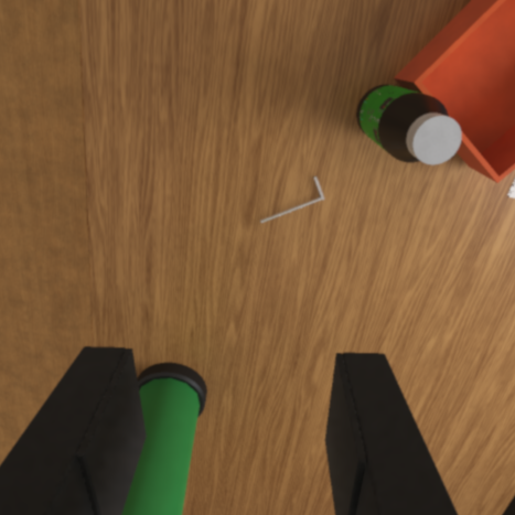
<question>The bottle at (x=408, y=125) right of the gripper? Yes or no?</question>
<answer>yes</answer>
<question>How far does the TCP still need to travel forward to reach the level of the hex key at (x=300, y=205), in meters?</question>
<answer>around 0.324 m</answer>
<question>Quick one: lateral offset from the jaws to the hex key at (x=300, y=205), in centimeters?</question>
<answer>right by 3.7 cm</answer>
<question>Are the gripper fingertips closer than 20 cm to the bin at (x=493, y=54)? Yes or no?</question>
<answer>no</answer>
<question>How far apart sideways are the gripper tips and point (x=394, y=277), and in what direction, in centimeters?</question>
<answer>right by 14.3 cm</answer>
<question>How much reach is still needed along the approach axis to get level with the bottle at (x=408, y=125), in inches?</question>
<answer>around 8.6 in</answer>
